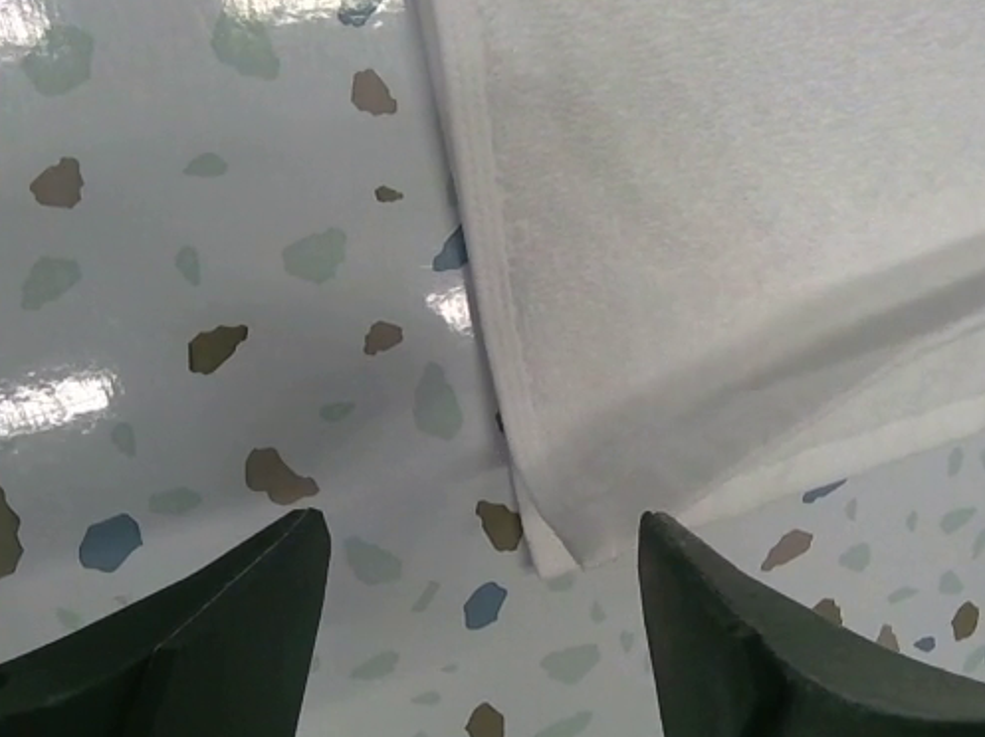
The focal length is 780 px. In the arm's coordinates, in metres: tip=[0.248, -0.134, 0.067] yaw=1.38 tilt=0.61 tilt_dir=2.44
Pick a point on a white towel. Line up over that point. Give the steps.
White towel: pixel (801, 173)
Spot straight below the gripper: (417, 427)
Error right in the image ≈ 0.110 m
Error up in the image ≈ 0.063 m
Image right, in the arm's axes = (cos(yaw), sin(yaw)) = (cos(1.38), sin(1.38)) = (0.190, 0.982)
Image up, in the arm's axes = (-sin(yaw), cos(yaw)) = (-0.982, 0.190)
Move = error right × image right + error up × image up = 0.110 × (0.190, 0.982) + 0.063 × (-0.982, 0.190) = (-0.041, 0.120) m
Target = tip + move = (0.248, -0.134) + (-0.041, 0.120) = (0.207, -0.014) m
Length of the move = √((-0.041)² + 0.120²) = 0.127 m
Lined up before the move (within 0.02 m)? 0.127 ≥ 0.02, so no
